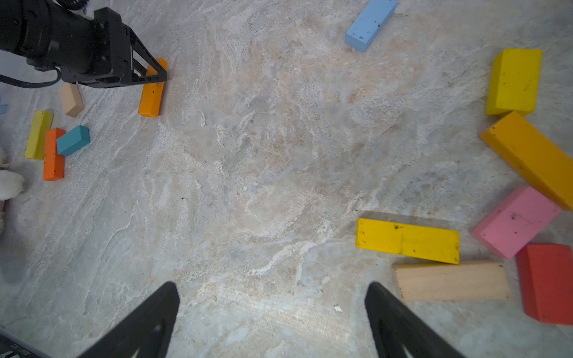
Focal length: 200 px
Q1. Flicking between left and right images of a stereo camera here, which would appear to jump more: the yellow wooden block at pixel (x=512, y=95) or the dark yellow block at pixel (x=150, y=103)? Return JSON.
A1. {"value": "the yellow wooden block"}

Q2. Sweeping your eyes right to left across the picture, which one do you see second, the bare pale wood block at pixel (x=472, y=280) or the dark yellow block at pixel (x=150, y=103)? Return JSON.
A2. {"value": "the dark yellow block"}

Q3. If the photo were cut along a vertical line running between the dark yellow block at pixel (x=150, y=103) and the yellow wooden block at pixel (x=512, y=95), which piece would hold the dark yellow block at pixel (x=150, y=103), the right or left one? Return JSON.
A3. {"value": "left"}

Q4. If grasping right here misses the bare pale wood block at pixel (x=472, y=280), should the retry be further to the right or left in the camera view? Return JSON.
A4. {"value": "right"}

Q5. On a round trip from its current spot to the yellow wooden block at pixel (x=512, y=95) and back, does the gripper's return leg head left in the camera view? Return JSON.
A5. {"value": "yes"}

